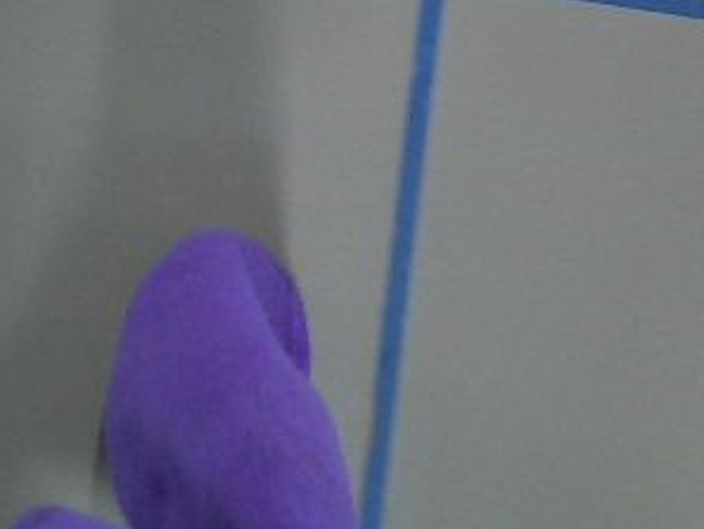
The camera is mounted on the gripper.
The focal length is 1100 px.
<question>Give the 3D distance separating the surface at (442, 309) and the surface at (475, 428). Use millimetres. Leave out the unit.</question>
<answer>52</answer>
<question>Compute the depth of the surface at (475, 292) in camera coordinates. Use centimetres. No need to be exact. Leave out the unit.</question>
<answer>47</answer>
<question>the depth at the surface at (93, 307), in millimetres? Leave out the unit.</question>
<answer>437</answer>
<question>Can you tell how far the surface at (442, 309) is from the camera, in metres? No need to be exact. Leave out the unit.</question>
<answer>0.47</answer>
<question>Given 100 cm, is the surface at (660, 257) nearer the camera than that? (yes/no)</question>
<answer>yes</answer>
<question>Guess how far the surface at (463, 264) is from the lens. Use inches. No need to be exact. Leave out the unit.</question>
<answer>18</answer>
